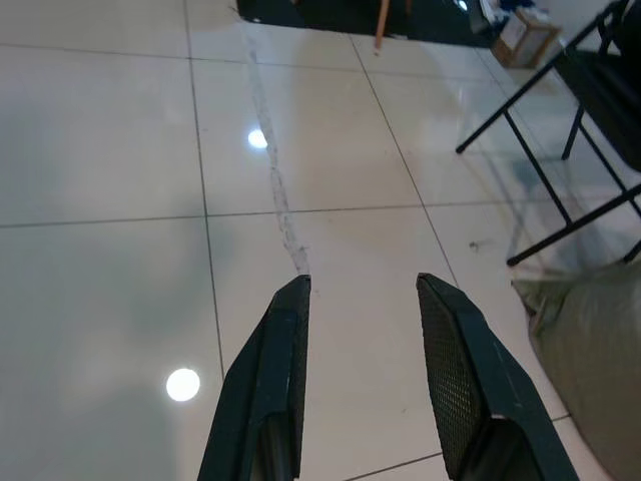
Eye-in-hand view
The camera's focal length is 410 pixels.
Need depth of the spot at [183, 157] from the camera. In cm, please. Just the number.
97.3
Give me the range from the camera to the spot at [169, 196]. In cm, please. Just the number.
90.8
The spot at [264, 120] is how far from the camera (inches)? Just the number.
43.4
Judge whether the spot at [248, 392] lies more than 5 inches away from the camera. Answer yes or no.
No.
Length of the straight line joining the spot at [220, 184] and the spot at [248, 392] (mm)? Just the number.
927
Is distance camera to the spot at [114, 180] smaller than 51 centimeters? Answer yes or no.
No.
